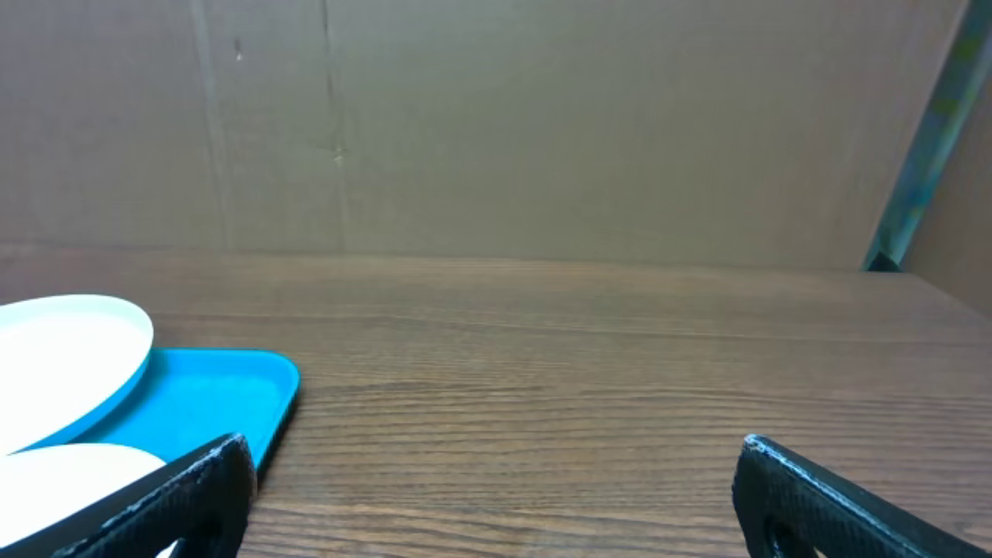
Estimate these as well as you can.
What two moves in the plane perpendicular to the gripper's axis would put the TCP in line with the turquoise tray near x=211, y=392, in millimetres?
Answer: In the gripper's frame, pointing the fingers straight at the turquoise tray near x=211, y=392 calls for a shift of 216 mm left and 168 mm down.
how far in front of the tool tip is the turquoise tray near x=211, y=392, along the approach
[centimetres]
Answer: The approach depth from the fingertips to the turquoise tray near x=211, y=392 is about 23.8 cm.
